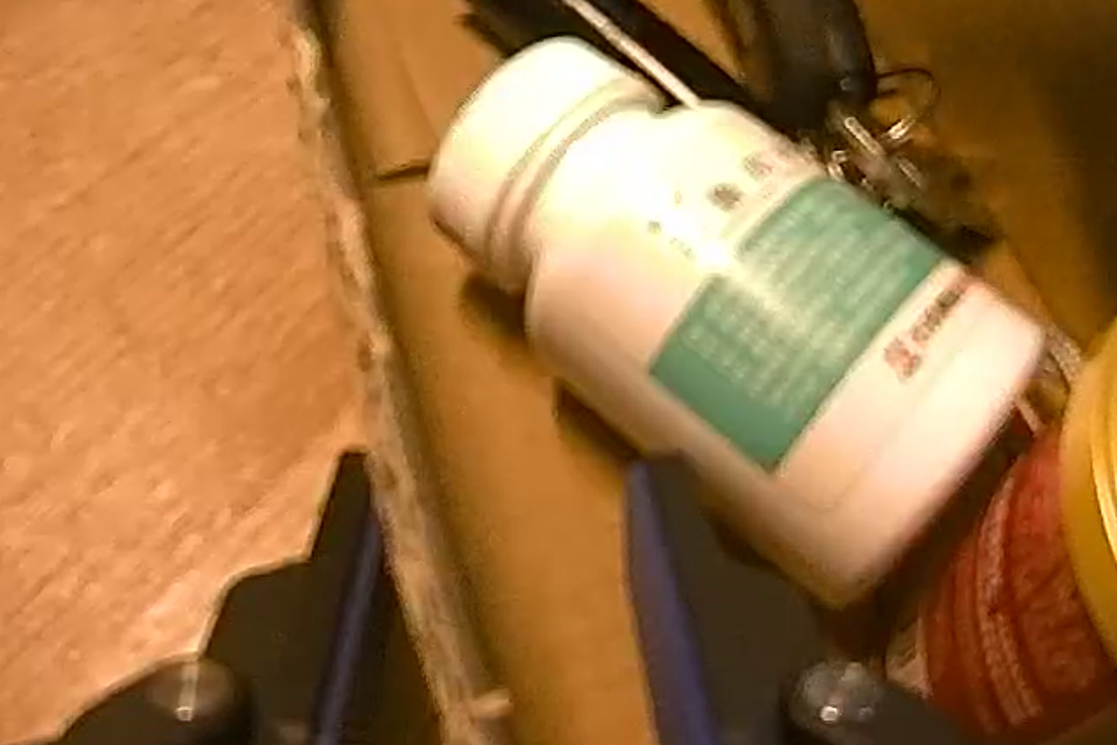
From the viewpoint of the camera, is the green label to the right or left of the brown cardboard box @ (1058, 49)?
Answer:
left
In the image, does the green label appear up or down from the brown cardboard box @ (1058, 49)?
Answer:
down
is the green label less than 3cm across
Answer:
yep
